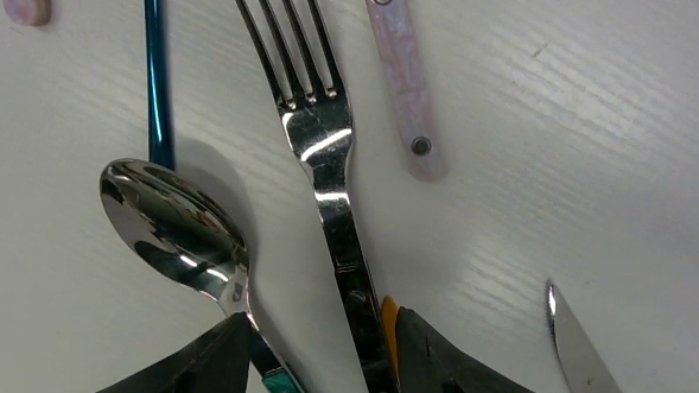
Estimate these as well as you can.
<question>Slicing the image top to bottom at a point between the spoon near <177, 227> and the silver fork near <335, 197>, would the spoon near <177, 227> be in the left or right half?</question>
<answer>Left</answer>
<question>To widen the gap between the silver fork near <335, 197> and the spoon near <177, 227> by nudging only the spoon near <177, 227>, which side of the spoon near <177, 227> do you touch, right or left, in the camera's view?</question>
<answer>Right</answer>
